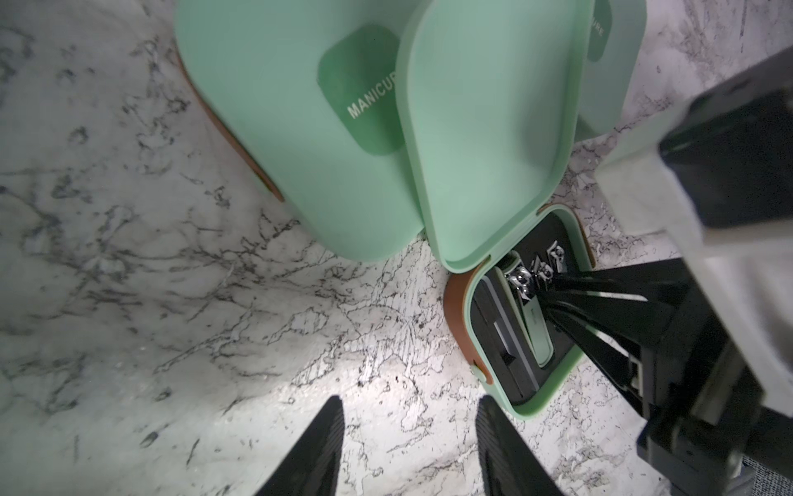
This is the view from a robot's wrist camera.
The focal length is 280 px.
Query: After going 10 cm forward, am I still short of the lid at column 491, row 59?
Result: No.
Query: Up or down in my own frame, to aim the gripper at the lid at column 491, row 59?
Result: Up.
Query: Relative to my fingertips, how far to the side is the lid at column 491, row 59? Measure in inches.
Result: Right by 1.2 in.
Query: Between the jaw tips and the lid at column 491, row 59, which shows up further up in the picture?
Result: The lid at column 491, row 59.
